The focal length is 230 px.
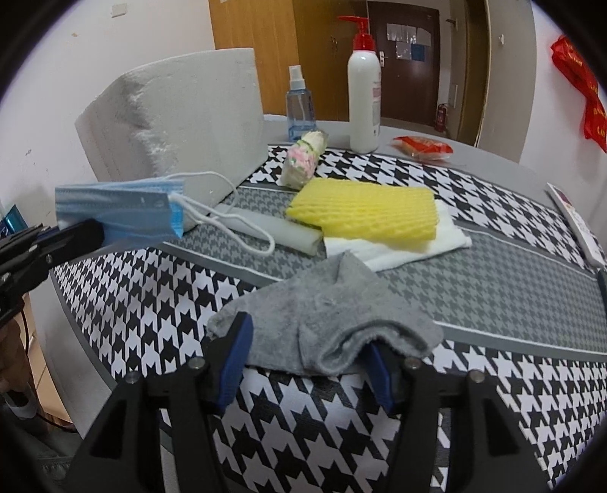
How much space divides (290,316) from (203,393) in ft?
0.231

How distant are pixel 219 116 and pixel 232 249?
134 mm

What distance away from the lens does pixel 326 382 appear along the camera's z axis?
0.356 ft

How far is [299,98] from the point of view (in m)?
0.285

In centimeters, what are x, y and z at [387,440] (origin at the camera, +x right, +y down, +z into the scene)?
(4.2, 9.0, 8.2)

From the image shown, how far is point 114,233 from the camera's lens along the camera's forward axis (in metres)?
0.100

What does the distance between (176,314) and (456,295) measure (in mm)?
195

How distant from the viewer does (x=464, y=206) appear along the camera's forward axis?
197 millimetres

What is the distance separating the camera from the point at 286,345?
117 millimetres

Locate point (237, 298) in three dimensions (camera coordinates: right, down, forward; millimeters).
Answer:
(-42, 26, 143)

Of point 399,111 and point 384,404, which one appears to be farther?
point 399,111

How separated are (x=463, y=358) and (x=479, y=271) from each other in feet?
0.246

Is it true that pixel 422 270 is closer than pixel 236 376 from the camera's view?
No

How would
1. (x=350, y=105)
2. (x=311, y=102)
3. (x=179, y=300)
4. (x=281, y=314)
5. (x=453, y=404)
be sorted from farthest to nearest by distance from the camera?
1. (x=311, y=102)
2. (x=350, y=105)
3. (x=179, y=300)
4. (x=281, y=314)
5. (x=453, y=404)

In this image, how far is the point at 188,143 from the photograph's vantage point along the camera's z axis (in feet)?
0.544

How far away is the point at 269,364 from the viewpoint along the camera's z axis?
114mm

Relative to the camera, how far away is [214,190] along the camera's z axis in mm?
216

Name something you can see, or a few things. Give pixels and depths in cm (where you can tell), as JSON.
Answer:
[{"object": "red packet", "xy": [423, 146], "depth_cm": 25.7}, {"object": "pale tube", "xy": [273, 227], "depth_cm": 18.0}, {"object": "yellow sponge", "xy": [364, 210], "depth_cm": 16.4}, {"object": "folded white cloth", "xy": [398, 246], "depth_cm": 15.4}, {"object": "clear spray bottle", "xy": [299, 106]}, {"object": "grey sock", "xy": [322, 322], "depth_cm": 11.2}]
